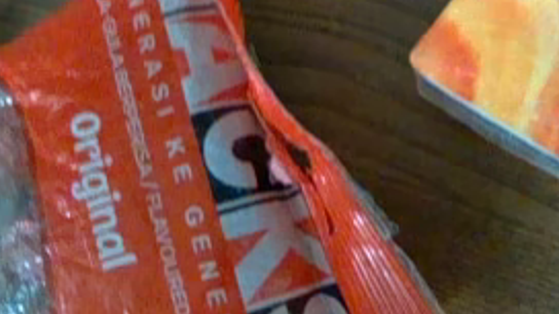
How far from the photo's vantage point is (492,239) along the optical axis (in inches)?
5.23

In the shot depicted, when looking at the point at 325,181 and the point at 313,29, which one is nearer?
the point at 325,181

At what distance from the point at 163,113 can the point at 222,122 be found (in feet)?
0.037

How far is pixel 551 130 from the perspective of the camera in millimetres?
102

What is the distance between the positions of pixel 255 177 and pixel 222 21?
2.9 cm

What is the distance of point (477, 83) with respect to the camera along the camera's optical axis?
10.7 cm

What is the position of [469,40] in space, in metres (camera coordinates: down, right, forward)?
(-0.019, 0.030, 0.108)

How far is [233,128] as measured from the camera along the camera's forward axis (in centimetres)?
12.0

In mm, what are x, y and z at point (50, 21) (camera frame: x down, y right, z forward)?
(-28, -47, 135)

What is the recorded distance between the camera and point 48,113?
129mm

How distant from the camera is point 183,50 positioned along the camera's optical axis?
0.401 ft

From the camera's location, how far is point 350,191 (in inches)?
4.17

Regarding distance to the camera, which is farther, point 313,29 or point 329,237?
point 313,29

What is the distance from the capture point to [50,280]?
123mm

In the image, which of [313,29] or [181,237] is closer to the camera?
[181,237]

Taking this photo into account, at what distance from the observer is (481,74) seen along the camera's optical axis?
0.350ft

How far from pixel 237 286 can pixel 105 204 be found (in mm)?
29

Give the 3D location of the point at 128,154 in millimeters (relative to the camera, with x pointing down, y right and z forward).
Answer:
(0, -28, 122)

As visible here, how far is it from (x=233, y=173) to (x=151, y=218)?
0.017 meters

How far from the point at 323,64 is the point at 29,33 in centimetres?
6.3

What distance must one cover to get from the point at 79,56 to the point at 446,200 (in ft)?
0.258
